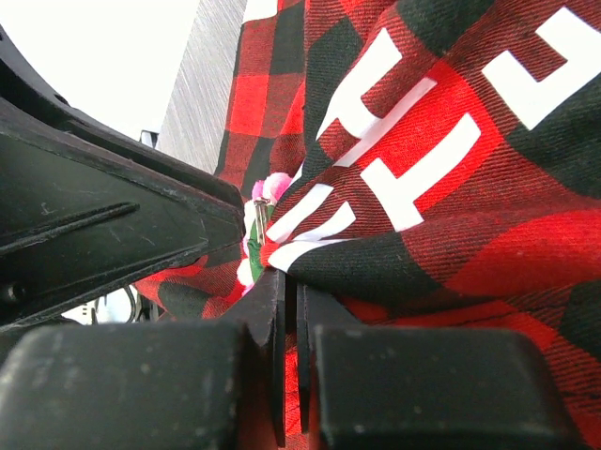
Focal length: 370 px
How far does the camera sit from the spot at (x=470, y=168)?
=> 0.092 metres
Which of the spot at (x=160, y=247) and the spot at (x=499, y=69) is the camera farther from?
=> the spot at (x=160, y=247)
Please compute the straight-line distance between the spot at (x=470, y=168) and the spot at (x=438, y=40).
=> 0.032 metres
Given the spot at (x=23, y=94) and the spot at (x=438, y=40), return the one closer to the camera.
=> the spot at (x=438, y=40)
Please estimate how far the spot at (x=23, y=94) lies from the spot at (x=228, y=277).
=> 0.126 metres
Camera distance of the spot at (x=228, y=277)?
=> 0.212 metres
